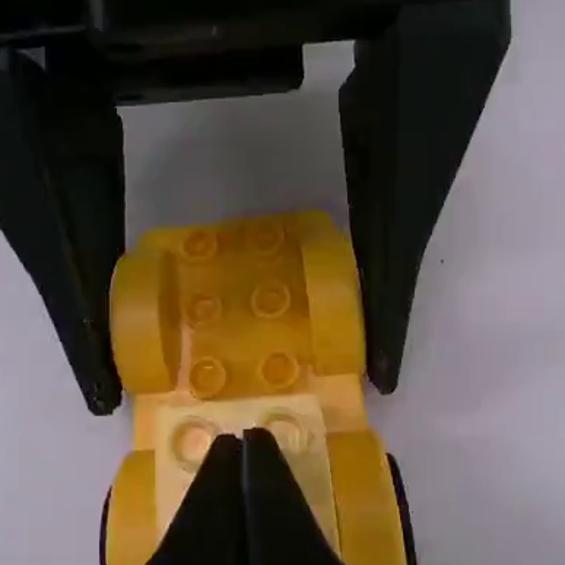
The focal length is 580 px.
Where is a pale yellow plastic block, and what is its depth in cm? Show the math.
Location: (364, 492)
Edge pixels: (338, 519), (397, 512)
Span in pixels = √((397 - 338)² + (519 - 512)²) = 59 px
Real span ≈ 1.0 cm
Distance from the camera = focal length × real span / span in pixels = 580 × 1.0 / 59 = 9.8 cm
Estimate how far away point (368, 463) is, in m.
0.104
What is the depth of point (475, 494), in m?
0.128
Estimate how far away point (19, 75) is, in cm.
9.4
